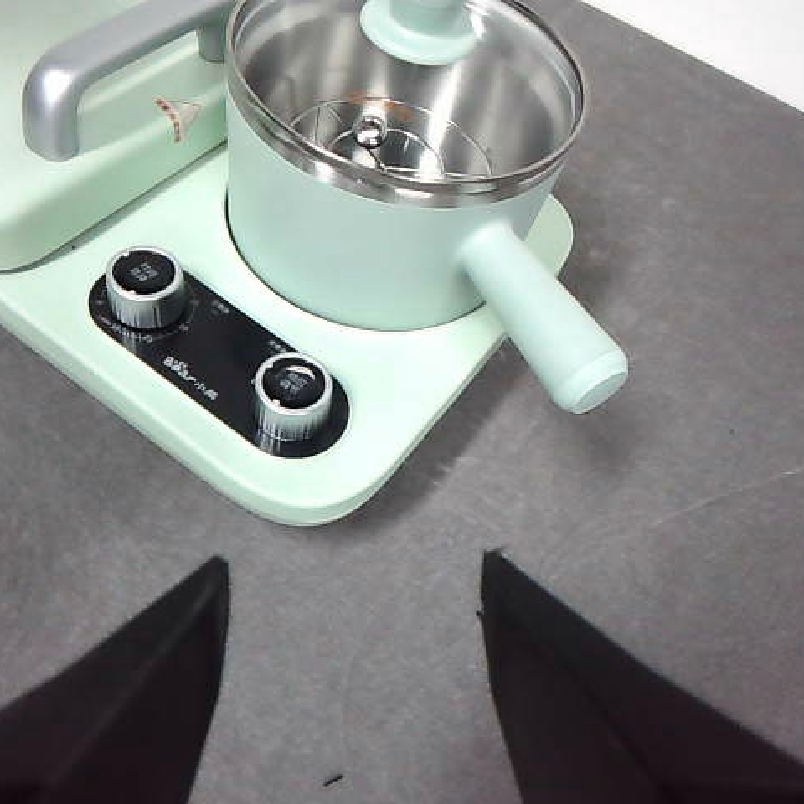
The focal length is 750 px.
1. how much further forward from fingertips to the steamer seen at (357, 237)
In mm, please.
211
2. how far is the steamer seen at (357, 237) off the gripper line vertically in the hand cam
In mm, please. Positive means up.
22
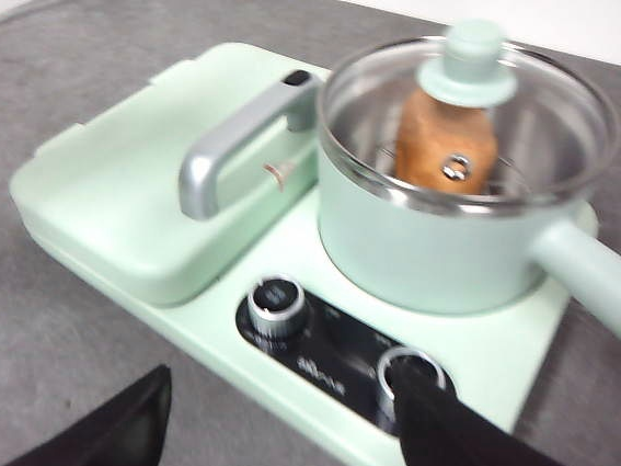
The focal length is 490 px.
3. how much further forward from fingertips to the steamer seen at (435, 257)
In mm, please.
137
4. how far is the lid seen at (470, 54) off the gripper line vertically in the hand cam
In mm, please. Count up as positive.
79
